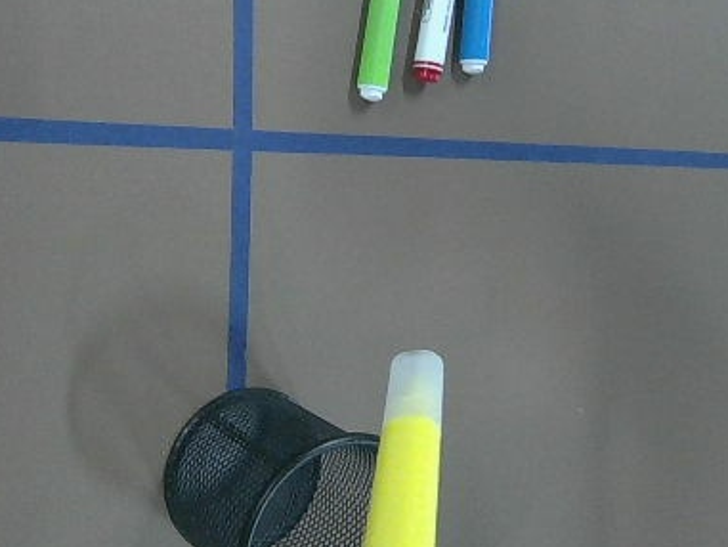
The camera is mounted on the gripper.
Query: How much distance lies between the surface at 293,4 and the surface at 595,528, point to point (metres)?
Result: 0.371 m
Query: Please determine how far apart the surface at 339,44 and the surface at 323,159 are. (Unit: metres)
Result: 0.058 m
Query: Find the distance between the surface at 293,4 and the camera. (Unit: metres)
Result: 0.424 m
Query: Find the distance between the surface at 174,347 and the camera. (Unit: metres)
Result: 0.413 m
